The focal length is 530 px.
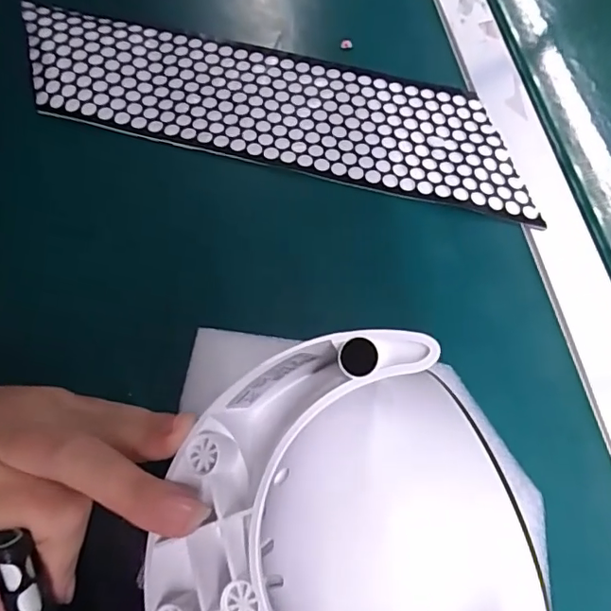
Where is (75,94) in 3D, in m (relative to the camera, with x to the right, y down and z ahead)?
(-0.156, -0.144, 0.349)

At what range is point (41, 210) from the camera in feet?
1.202

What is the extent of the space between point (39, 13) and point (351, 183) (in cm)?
25.6

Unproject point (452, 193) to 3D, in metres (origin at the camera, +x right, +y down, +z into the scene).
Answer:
(0.095, -0.073, 0.334)

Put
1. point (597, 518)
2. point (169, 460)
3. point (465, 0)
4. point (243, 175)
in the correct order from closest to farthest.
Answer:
point (169, 460) < point (597, 518) < point (243, 175) < point (465, 0)

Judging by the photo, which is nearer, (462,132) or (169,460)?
(169,460)

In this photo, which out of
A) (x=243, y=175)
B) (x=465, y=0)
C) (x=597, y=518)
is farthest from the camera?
(x=465, y=0)

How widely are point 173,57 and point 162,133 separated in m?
0.067

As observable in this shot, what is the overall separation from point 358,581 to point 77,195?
0.307 m

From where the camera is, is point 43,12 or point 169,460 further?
point 43,12

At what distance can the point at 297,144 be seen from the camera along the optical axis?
1.127 feet

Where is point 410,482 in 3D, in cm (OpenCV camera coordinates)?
(3.3, 5.6, 17.2)

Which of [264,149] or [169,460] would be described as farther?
[264,149]

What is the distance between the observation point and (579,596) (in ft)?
0.878

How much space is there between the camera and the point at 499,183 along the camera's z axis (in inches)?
13.35

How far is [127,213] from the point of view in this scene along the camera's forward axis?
1.202 feet

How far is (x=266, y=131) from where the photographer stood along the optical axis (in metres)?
0.346

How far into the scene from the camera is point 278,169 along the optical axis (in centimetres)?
33.7

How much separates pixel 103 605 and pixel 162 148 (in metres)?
0.255

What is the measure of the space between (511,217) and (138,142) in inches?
9.82

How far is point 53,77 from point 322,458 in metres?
0.325

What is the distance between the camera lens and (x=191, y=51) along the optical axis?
36.8cm

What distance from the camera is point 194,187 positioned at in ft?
1.149
